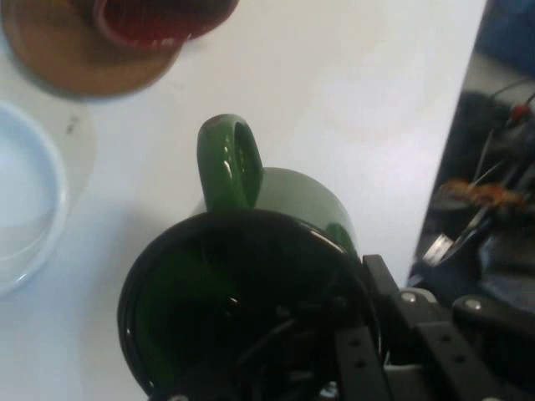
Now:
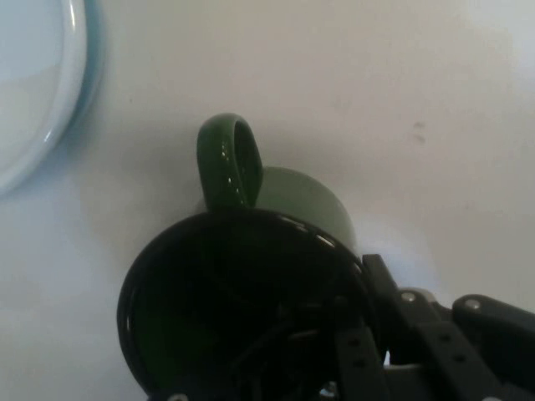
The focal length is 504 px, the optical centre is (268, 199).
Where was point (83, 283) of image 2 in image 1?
[13, 362]
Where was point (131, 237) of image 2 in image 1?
[56, 333]
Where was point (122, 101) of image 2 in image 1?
[72, 245]
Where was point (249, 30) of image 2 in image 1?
[159, 217]
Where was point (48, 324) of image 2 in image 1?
out of view
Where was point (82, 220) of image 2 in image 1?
[24, 317]
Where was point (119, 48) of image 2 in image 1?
[78, 214]
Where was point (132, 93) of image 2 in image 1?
[80, 241]
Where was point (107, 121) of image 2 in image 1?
[59, 255]
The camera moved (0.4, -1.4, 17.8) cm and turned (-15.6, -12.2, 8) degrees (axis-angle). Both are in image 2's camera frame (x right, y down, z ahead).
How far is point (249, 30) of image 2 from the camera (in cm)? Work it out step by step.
Match in image 1: (159, 217)
Lens distortion: small
Without the rotation = (159, 217) rotated by (15.6, 12.2, -8) degrees = (261, 86)
Parallax in y = 86 - 30 = 56 px
Pixels from centre = 86 - 199 = -113 px
Depth = (focal length · move down - pixels from centre · move ahead) / parallax = (504 · (-1.4) - (-113) · 17.8) / 56 = (-705.6 - (-2011.4)) / 56 = 1305.8 / 56 = 23.3 cm
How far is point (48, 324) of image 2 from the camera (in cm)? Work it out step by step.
Match in image 1: out of view, so can't triangulate
Depth ≈ 28.2 cm
